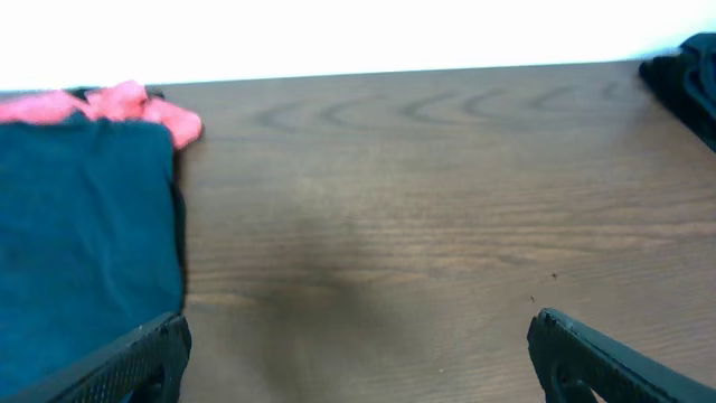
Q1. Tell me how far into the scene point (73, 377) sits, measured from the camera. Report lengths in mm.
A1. Approximately 60 millimeters

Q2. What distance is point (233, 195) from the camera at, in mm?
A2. Approximately 397 millimeters

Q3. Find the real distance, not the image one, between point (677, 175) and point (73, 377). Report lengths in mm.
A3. Approximately 611 millimeters

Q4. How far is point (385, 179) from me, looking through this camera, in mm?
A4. Approximately 425 millimeters

